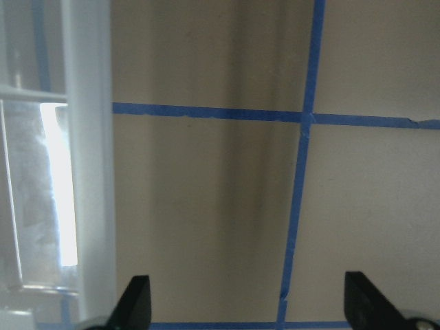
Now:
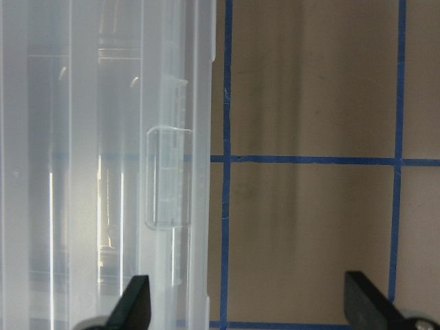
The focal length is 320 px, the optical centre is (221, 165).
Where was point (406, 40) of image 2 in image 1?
out of view
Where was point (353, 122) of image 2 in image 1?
[244, 54]
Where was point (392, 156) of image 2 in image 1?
[300, 109]
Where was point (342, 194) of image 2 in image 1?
[225, 162]
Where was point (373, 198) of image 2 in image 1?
[269, 168]
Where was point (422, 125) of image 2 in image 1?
[346, 63]
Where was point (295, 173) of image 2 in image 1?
[157, 131]
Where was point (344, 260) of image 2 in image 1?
[226, 248]
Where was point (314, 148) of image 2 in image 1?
[185, 94]
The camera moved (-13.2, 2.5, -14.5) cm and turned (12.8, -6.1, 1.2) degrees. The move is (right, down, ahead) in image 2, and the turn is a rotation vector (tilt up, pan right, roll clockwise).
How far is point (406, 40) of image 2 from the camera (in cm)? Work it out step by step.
Match in image 1: out of view, so can't triangulate
Estimated depth ≈ 43.6 cm
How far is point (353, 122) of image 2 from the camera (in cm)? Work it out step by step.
Match in image 1: (244, 54)
Lens distortion: small
Corrected for the turn = (244, 54) rotated by (-12.8, 6.1, -1.2) degrees = (275, 128)
Disparity in x = 275 - 353 = -78 px
Pixels from centre = 275 - 221 = 54 px
Depth = (focal length × move right - pixels from centre × move ahead) / disparity = (320 × (-13.2) - 54 × (-14.5)) / (-78) = (-4224 - (-783)) / (-78) = -3441 / (-78) = 44.1 cm
